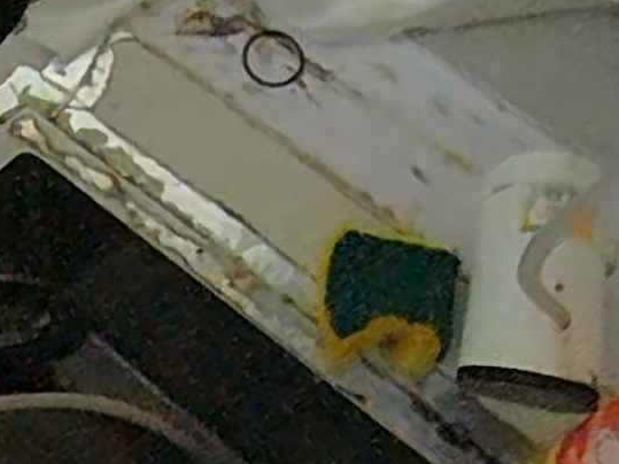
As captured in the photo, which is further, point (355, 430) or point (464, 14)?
point (464, 14)

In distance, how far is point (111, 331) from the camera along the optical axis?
0.52 meters

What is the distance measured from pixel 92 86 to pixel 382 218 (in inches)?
7.77

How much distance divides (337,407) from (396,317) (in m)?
0.06

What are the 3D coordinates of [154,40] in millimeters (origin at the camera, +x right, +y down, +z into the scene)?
(-100, -123, 572)

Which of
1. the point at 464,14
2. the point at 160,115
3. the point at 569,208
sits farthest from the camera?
the point at 464,14

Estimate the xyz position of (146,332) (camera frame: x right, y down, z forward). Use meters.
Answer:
(-0.096, 0.059, 0.518)

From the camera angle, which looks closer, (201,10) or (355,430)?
(355,430)

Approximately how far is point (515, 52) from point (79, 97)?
281mm

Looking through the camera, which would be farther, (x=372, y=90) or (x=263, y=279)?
(x=372, y=90)

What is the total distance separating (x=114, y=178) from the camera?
20.49 inches

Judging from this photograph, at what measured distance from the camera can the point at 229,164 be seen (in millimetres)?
536

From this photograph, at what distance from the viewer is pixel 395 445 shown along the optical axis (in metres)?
0.48

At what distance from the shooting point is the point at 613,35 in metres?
0.60

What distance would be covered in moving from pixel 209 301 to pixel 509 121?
220mm

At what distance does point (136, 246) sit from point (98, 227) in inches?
1.05

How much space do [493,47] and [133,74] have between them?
23.5cm

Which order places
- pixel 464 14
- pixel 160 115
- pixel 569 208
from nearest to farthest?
pixel 569 208 → pixel 160 115 → pixel 464 14

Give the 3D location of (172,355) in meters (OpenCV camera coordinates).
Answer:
(-0.080, 0.072, 0.517)

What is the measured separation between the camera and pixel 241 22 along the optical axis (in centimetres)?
58.9

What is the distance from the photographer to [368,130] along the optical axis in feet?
1.87

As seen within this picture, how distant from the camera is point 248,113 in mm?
560

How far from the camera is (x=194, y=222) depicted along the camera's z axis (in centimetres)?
51.3
